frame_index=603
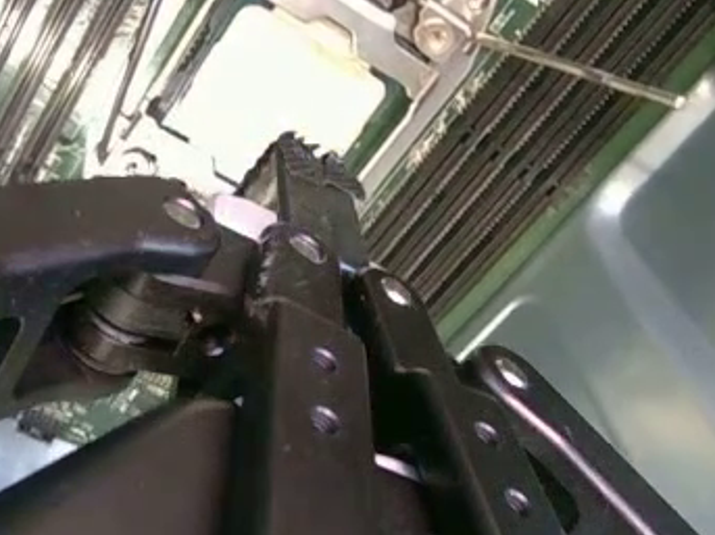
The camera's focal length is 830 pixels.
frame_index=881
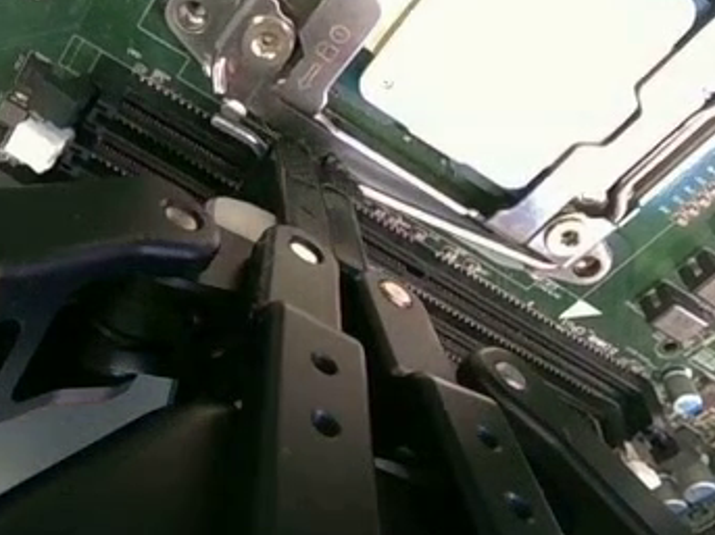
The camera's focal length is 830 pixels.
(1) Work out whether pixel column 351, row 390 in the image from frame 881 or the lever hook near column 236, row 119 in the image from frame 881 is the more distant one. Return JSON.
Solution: {"estimate": "lever hook near column 236, row 119 in the image from frame 881"}
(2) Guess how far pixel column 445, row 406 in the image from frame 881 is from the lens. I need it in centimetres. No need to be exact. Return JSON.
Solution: {"estimate_cm": 10}
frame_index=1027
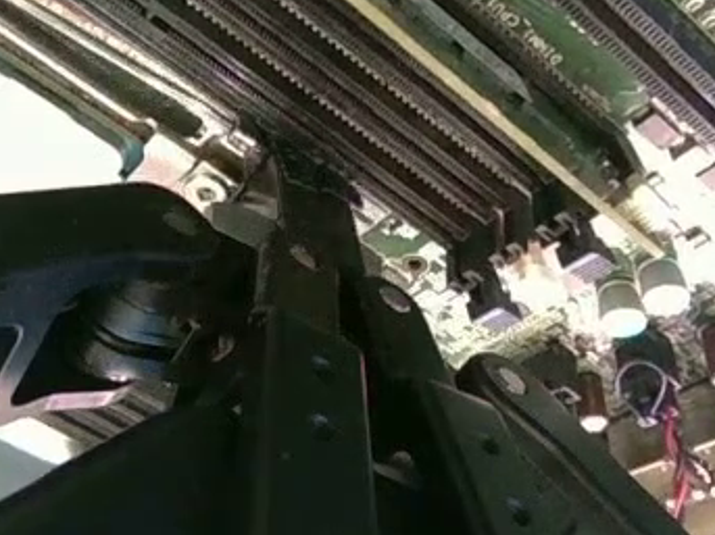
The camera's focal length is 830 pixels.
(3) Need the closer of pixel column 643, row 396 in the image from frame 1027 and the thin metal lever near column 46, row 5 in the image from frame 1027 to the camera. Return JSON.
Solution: {"estimate": "thin metal lever near column 46, row 5 in the image from frame 1027"}
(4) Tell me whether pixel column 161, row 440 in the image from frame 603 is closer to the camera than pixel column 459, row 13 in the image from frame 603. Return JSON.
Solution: {"estimate": true}
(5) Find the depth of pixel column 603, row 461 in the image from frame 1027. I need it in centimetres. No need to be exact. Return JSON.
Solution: {"estimate_cm": 11}
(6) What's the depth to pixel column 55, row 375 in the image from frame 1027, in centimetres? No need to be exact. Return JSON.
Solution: {"estimate_cm": 10}
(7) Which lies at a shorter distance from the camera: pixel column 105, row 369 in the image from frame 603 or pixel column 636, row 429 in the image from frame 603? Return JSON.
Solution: {"estimate": "pixel column 105, row 369 in the image from frame 603"}
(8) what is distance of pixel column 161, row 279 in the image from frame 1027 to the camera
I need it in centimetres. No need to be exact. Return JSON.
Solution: {"estimate_cm": 11}
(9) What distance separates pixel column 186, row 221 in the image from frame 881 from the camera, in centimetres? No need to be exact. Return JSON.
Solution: {"estimate_cm": 11}
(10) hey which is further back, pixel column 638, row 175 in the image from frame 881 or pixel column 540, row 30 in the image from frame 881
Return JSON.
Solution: {"estimate": "pixel column 638, row 175 in the image from frame 881"}
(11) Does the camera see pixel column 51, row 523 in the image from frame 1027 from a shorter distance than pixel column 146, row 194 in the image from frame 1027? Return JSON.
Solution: {"estimate": true}
